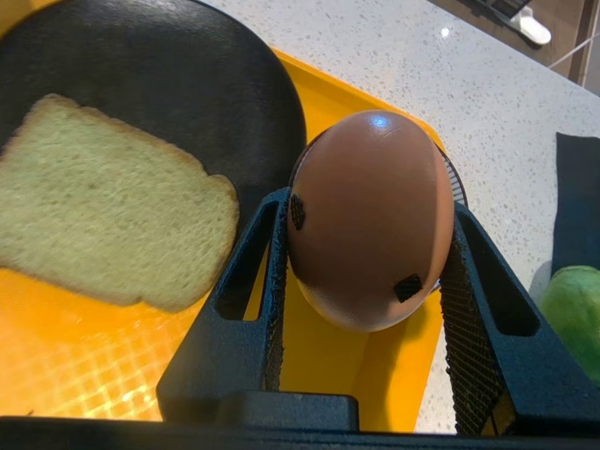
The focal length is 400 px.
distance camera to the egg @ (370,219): 86 mm.
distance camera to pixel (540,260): 334 mm.
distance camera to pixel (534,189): 346 mm.
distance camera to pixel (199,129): 279 mm.
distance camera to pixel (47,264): 225 mm.
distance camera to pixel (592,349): 266 mm.
